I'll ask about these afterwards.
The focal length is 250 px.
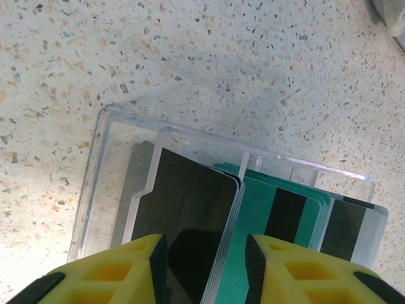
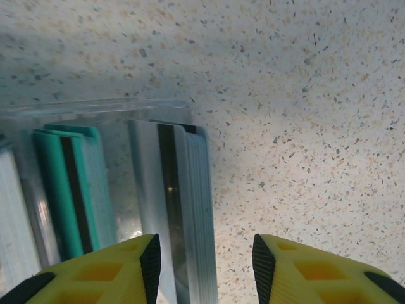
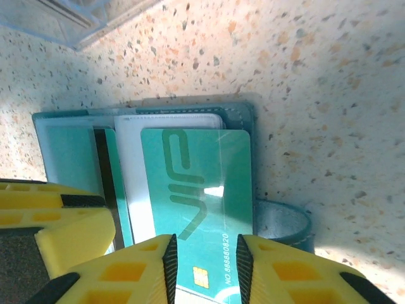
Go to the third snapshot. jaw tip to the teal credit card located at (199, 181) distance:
2.8 centimeters
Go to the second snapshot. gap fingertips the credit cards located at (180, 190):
2.3 centimeters
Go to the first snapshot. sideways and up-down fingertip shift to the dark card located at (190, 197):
Left 0.6 centimeters / up 1.5 centimeters
